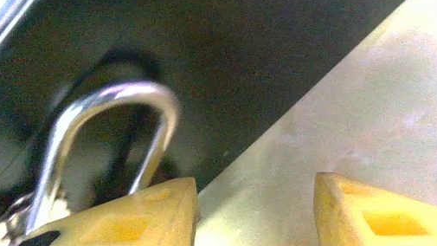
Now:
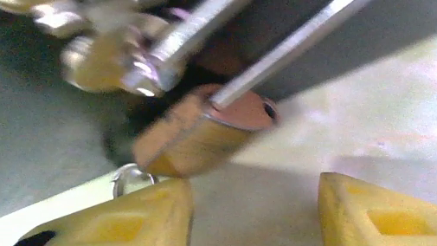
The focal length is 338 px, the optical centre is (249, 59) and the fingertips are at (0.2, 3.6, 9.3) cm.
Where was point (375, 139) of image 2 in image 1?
[345, 148]
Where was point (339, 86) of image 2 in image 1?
[304, 102]
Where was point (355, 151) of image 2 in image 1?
[327, 165]
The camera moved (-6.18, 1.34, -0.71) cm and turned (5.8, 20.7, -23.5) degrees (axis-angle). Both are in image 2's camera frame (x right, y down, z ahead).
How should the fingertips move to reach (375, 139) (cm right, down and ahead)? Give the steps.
Match in image 1: (345, 148)
Lens distortion: small
With the camera's turn undone = (345, 148) rotated by (-5.8, -20.7, 23.5) degrees = (174, 190)
Disparity in x = 174 − 375 = -201 px
Pixels from centre = 174 − 249 = -75 px
Depth = (focal length × move right − pixels from centre × move ahead) / disparity = (338 × (-6.18) − (-75) × (-0.71)) / (-201) = (-2088.84 − 53.25) / (-201) = -2142.09 / (-201) = 10.7 cm
Right of the camera = (x − centre x) × depth / focal length = (375 − 249) × 10.7 / 338 = 4.0 cm
Down from the camera = (y − centre y) × depth / focal length = (139 − 59) × 10.7 / 338 = 2.5 cm
Offset = (right, down, depth) − fingertips = (4.0, 2.5, 10.7) − (0.2, 3.6, 9.3) = (3.8, -1.1, 1.4) cm
Between the fingers? no
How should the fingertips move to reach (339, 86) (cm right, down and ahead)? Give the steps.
Match in image 1: (304, 102)
Lens distortion: small
With the camera's turn undone = (304, 102) rotated by (-5.8, -20.7, 23.5) degrees = (154, 131)
Disparity in x = 154 − 339 = -185 px
Pixels from centre = 154 − 249 = -95 px
Depth = (focal length × move right − pixels from centre × move ahead) / disparity = (338 × (-6.18) − (-95) × (-0.71)) / (-185) = (-2088.84 − 67.45) / (-185) = -2156.29 / (-185) = 11.7 cm
Right of the camera = (x − centre x) × depth / focal length = (339 − 249) × 11.7 / 338 = 3.1 cm
Down from the camera = (y − centre y) × depth / focal length = (86 − 59) × 11.7 / 338 = 0.9 cm
Offset = (right, down, depth) − fingertips = (3.1, 0.9, 11.7) − (0.2, 3.6, 9.3) = (2.9, -2.7, 2.4) cm
Between the fingers? no
